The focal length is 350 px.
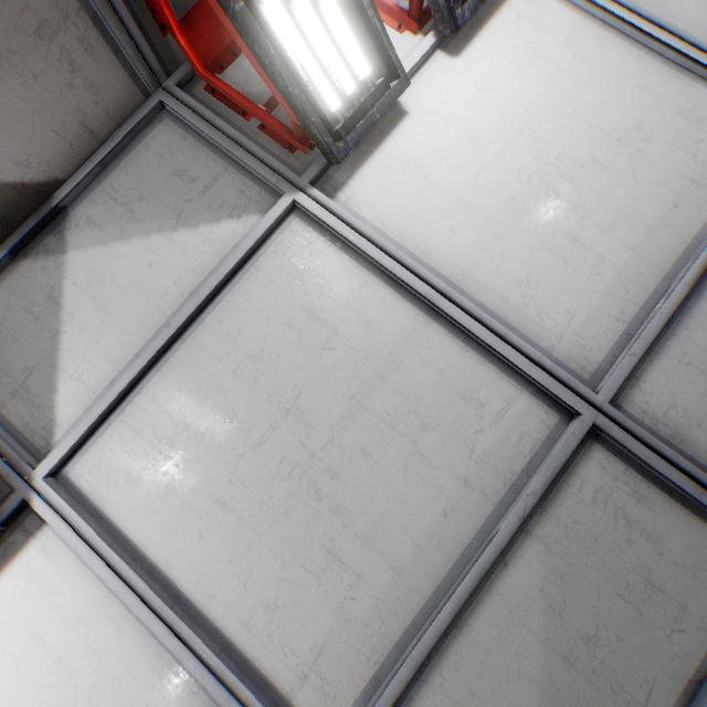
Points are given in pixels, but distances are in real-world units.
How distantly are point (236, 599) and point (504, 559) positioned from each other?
1251mm

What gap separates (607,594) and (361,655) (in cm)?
113

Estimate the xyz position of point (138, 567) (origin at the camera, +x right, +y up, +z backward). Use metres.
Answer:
(-1.02, -1.01, -1.67)

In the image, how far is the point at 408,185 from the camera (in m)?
1.95

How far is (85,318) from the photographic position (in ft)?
6.24

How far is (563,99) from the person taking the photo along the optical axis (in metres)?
2.00

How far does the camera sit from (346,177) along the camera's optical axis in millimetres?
1978

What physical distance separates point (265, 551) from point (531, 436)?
139 centimetres

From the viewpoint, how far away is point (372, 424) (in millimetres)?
1749

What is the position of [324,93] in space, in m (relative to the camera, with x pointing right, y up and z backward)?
(-0.14, 1.27, -1.72)

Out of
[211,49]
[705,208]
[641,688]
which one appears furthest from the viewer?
[211,49]

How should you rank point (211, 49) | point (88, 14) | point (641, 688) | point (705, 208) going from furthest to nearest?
1. point (211, 49)
2. point (705, 208)
3. point (88, 14)
4. point (641, 688)

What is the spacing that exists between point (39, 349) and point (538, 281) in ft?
8.73

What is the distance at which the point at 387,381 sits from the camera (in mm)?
1781

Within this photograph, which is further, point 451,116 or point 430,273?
point 451,116

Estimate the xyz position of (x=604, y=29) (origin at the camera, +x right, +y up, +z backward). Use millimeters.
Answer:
(1468, 1893, -2064)

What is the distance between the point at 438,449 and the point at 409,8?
244cm

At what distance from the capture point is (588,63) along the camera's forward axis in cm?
203

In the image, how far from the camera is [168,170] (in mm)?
2031

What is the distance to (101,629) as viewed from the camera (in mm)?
1647

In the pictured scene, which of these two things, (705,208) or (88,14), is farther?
(705,208)

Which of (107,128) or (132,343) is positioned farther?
(107,128)

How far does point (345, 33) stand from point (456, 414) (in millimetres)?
1901
